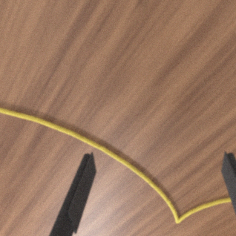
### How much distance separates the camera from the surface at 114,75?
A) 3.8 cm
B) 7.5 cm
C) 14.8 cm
C

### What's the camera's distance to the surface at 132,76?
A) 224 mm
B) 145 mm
B

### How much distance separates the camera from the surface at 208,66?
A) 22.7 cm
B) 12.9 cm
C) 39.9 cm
B

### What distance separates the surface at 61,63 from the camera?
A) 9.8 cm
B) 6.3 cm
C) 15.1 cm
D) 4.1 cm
C

